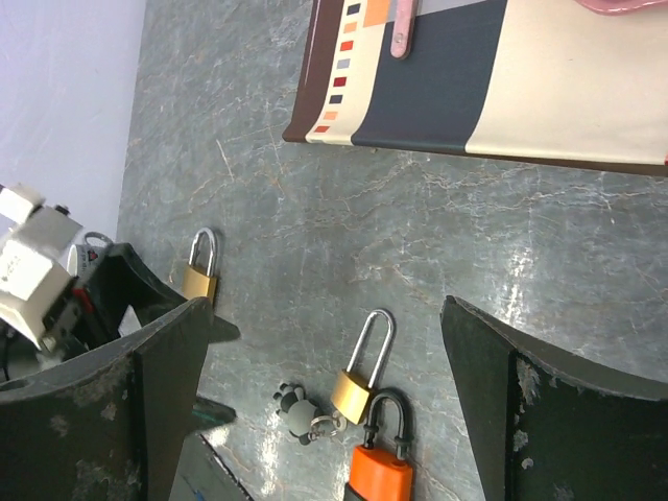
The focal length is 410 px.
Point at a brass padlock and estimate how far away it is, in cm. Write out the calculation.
Position in the image: (351, 396)
Edges: (343, 415), (386, 310)
Apparent span = √((386 − 343)² + (415 − 310)²) = 113 px
Real span ≈ 8.2 cm
Distance from the camera = focal length × real span ÷ apparent span = 410 × 8.2 ÷ 113 = 29.8 cm
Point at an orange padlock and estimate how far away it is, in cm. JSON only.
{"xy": [381, 474], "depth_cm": 25.2}
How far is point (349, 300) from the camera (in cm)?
30.7
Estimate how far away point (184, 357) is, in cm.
12.2
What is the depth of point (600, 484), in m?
0.067
